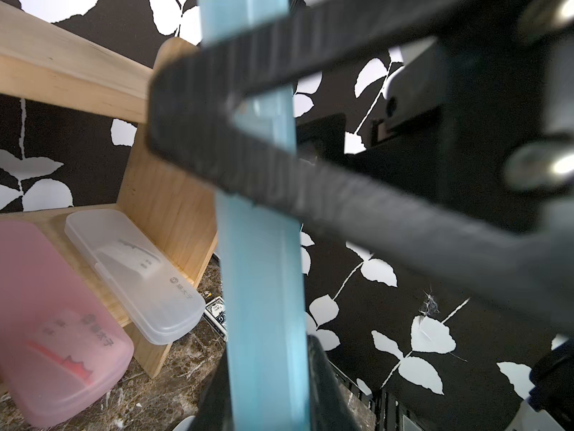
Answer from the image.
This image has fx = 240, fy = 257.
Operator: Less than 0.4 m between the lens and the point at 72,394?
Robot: Yep.
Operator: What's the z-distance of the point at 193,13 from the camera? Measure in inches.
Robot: ~18.7 in.
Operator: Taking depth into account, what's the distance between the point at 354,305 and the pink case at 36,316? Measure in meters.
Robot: ~0.656 m.
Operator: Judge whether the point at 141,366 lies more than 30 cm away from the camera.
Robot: Yep.
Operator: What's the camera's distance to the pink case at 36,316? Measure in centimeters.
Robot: ~20.0 cm.
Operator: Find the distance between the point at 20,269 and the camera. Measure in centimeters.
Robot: ~22.3 cm.
